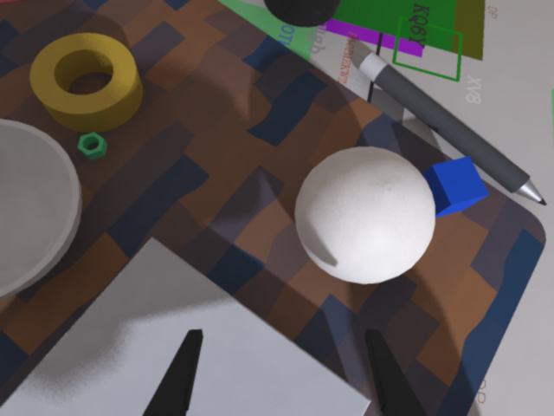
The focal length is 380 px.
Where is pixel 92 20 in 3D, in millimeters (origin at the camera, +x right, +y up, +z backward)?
(-123, 125, -252)

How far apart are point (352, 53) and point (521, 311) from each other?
196 mm

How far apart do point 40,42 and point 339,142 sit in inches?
7.91

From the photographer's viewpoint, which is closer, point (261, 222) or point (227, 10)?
point (261, 222)

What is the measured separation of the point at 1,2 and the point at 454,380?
357 millimetres

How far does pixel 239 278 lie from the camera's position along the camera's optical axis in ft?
0.666

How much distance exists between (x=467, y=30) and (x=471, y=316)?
0.703 feet

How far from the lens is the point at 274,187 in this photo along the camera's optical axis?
224 mm

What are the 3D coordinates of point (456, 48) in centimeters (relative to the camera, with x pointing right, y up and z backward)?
(13.4, 11.9, -28.2)

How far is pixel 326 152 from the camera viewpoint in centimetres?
23.7

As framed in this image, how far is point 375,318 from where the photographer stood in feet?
0.668

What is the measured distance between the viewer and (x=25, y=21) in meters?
0.246

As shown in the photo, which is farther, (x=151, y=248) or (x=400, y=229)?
(x=151, y=248)

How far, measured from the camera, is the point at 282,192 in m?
0.224

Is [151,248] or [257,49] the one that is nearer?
[151,248]

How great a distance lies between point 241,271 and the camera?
0.204 metres

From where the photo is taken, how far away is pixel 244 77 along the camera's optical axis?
9.84 inches

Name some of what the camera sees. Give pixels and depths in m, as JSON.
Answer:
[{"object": "cube", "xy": [454, 185], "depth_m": 0.210}, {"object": "nut", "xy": [89, 140], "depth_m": 0.218}, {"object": "ball", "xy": [364, 215], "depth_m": 0.155}, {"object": "marker", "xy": [449, 127], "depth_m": 0.239}]
